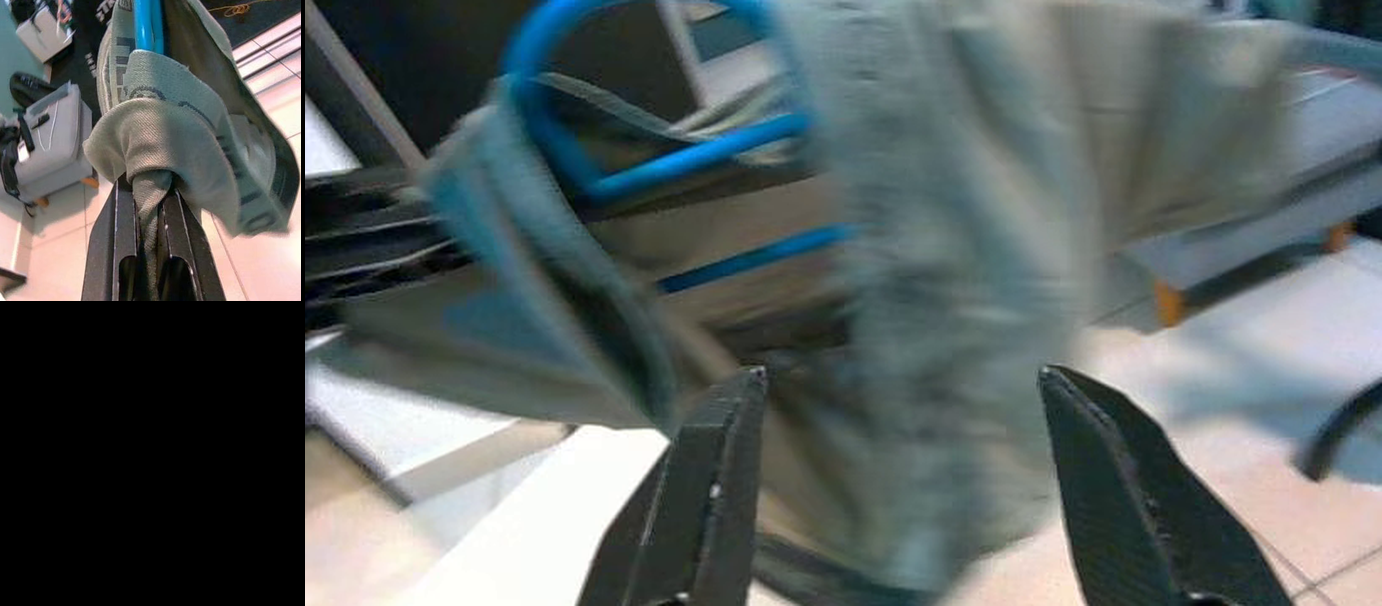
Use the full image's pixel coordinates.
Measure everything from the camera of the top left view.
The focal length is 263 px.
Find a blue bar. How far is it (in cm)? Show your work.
Location: (147, 20)
Edge pixels: (134, 23), (162, 22)
Size in pixels = sqrt((162 - 134)**2 + (23 - 22)**2) = 28 px
Real size ~ 1.2 cm
Distance from the camera = focal length * real size / size in pixels = 263 * 1.2 / 28 = 11.3 cm
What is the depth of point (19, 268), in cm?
107.6
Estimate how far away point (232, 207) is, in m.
0.12
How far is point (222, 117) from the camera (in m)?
0.10
